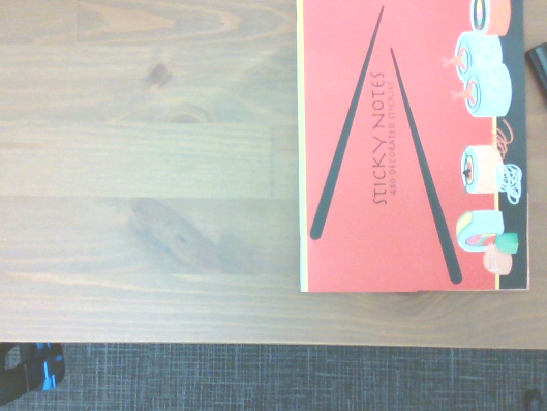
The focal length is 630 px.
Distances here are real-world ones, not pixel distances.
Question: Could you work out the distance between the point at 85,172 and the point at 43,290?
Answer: 73 millimetres

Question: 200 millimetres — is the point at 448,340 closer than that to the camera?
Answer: no

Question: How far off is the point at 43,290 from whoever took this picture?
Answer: 369 millimetres

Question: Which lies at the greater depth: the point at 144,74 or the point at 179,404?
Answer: the point at 179,404

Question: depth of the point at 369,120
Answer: 363 millimetres

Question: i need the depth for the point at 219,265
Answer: 368 millimetres

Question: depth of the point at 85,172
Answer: 369 millimetres

